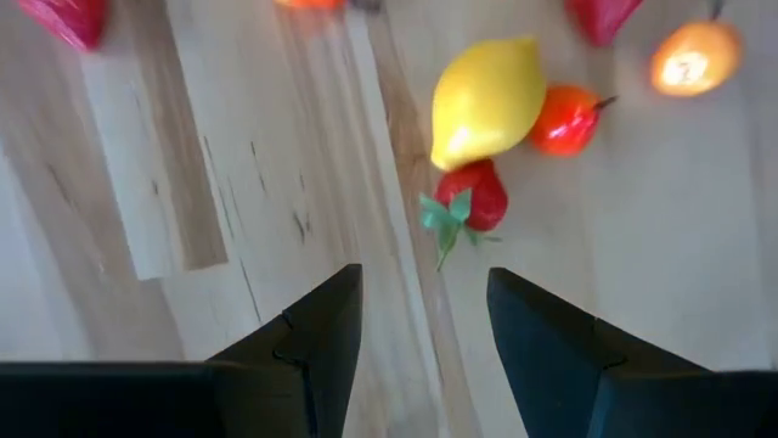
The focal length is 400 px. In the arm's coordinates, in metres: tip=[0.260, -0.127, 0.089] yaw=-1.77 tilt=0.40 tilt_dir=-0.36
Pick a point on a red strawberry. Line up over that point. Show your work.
Red strawberry: at (474, 198)
Where the gripper would land: (402, 269)
Gap right in the image ≈ 0.029 m
Gap up in the image ≈ 0.031 m
Image right, in the arm's axes = (cos(yaw), sin(yaw)) = (cos(-1.77), sin(-1.77)) = (-0.198, -0.980)
Image up, in the arm's axes = (-sin(yaw), cos(yaw)) = (0.980, -0.198)
Move = gap right × image right + gap up × image up = 0.029 × (-0.198, -0.980) + 0.031 × (0.980, -0.198) = (0.025, -0.035) m
New position = tip + move = (0.260, -0.127) + (0.025, -0.035) = (0.285, -0.162) m
Length of the move = √(0.025² + (-0.035)²) = 0.043 m
Lined up before the move (within 0.02 m)? 0.043 ≥ 0.02, so no
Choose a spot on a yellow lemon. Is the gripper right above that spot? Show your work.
Yellow lemon: at (488, 99)
Where the gripper would land: (402, 269)
Gap right in the image ≈ 0.030 m
Gap up in the image ≈ 0.068 m
Image right, in the arm's axes = (cos(yaw), sin(yaw)) = (cos(-1.77), sin(-1.77)) = (-0.198, -0.980)
Image up, in the arm's axes = (-sin(yaw), cos(yaw)) = (0.980, -0.198)
Move = gap right × image right + gap up × image up = 0.030 × (-0.198, -0.980) + 0.068 × (0.980, -0.198) = (0.061, -0.043) m
New position = tip + move = (0.260, -0.127) + (0.061, -0.043) = (0.321, -0.170) m
Length of the move = √(0.061² + (-0.043)²) = 0.075 m
Lined up (within 0.02 m)? 0.075 ≥ 0.02, so no
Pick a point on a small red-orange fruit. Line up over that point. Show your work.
Small red-orange fruit: at (567, 118)
Where the gripper would land: (402, 269)
Gap right in the image ≈ 0.068 m
Gap up in the image ≈ 0.065 m
Image right, in the arm's axes = (cos(yaw), sin(yaw)) = (cos(-1.77), sin(-1.77)) = (-0.198, -0.980)
Image up, in the arm's axes = (-sin(yaw), cos(yaw)) = (0.980, -0.198)
Move = gap right × image right + gap up × image up = 0.068 × (-0.198, -0.980) + 0.065 × (0.980, -0.198) = (0.050, -0.080) m
New position = tip + move = (0.260, -0.127) + (0.050, -0.080) = (0.310, -0.207) m
Length of the move = √(0.050² + (-0.080)²) = 0.094 m
Lined up before the move (within 0.02 m)? 0.094 ≥ 0.02, so no
